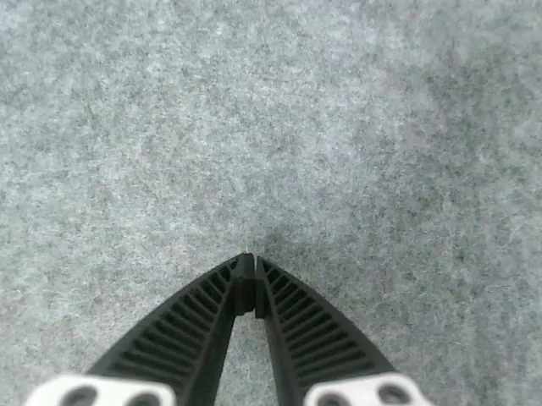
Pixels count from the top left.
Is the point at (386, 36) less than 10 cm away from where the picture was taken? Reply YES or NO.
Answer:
NO
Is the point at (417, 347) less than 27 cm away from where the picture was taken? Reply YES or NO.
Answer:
YES
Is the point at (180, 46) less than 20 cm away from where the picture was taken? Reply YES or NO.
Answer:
YES
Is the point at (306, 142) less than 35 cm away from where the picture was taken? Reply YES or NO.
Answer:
YES
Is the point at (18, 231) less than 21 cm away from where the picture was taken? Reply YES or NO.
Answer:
YES
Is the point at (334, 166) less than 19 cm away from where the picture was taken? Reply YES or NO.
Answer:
YES
